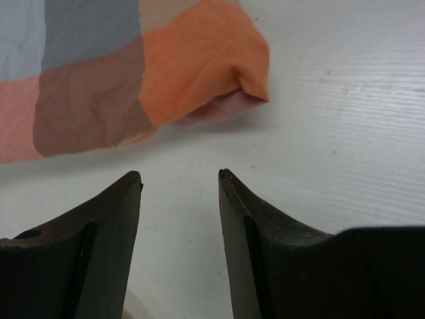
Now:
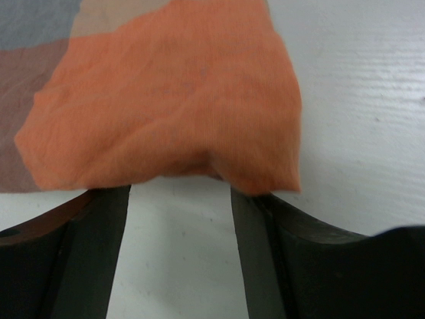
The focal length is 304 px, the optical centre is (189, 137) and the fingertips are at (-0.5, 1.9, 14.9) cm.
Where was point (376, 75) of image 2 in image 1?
[296, 67]
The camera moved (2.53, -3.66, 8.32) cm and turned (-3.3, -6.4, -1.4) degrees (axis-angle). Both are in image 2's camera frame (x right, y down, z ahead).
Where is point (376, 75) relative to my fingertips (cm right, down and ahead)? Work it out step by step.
Same point in image 1: (296, 67)
Lens distortion: small
Without the rotation = (296, 67) rotated by (3.3, 6.4, 1.4) degrees = (340, 48)
Shift in x = 340 − 376 = -36 px
Pixels from centre = 340 − 189 = 151 px
Depth = (focal length × move right − pixels from centre × move ahead) ÷ shift = (304 × 2.53 − 151 × 8.32) ÷ (-36) = (769.12 − 1256.32) ÷ (-36) = -487.2 ÷ (-36) = 13.5 cm
Right of the camera = (x − centre x) × depth ÷ focal length = (376 − 189) × 13.5 ÷ 304 = 8.3 cm
Down from the camera = (y − centre y) × depth ÷ focal length = (75 − 137) × 13.5 ÷ 304 = -2.8 cm
From the fingertips = (right, down, depth) − fingertips = (8.3, -2.8, 13.5) − (-0.5, 1.9, 14.9) = (8.8, -4.7, -1.4) cm
If I closed now, would that point be between the fingertips? no
